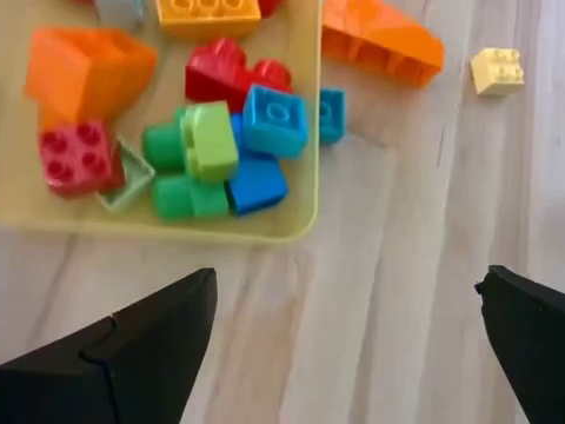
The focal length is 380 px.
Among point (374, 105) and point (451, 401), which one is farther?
point (374, 105)

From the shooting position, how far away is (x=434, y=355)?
0.828 ft

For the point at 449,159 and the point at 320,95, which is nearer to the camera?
the point at 320,95

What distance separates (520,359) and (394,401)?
18.4 cm

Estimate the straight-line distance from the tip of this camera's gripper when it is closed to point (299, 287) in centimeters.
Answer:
14.1

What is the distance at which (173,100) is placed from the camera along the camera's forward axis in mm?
255

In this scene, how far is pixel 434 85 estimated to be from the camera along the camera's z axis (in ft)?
0.988

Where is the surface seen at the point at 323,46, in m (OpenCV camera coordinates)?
(0.030, -0.121, 0.279)

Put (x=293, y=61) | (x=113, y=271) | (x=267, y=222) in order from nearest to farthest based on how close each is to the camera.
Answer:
(x=113, y=271)
(x=267, y=222)
(x=293, y=61)

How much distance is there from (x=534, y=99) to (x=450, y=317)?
21.1 centimetres

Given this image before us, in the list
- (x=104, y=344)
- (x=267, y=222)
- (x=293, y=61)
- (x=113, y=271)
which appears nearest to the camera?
(x=104, y=344)

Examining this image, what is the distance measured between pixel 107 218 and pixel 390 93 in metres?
0.218

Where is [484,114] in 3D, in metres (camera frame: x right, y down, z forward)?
(0.168, -0.081, 0.305)

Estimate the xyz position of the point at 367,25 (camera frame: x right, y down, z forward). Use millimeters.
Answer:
(60, -131, 263)

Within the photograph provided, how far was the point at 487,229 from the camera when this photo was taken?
28.2cm

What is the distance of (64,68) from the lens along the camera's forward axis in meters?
0.197

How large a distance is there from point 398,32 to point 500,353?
243mm

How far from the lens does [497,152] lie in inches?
11.77

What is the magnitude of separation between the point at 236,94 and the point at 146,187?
77 millimetres

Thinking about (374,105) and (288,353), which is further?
(374,105)

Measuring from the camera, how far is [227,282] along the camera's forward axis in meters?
0.239

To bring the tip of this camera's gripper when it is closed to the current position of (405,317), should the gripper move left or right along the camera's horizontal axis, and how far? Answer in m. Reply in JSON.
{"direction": "right", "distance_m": 0.066}

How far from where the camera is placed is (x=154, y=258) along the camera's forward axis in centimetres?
23.4

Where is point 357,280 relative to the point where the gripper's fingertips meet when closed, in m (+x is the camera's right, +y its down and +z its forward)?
(0.032, 0.026, 0.146)

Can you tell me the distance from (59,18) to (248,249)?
191mm

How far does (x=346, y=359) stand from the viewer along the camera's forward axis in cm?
24.1

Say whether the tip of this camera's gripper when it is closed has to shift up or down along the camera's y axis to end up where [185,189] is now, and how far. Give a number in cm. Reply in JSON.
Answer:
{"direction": "up", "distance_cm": 3.3}
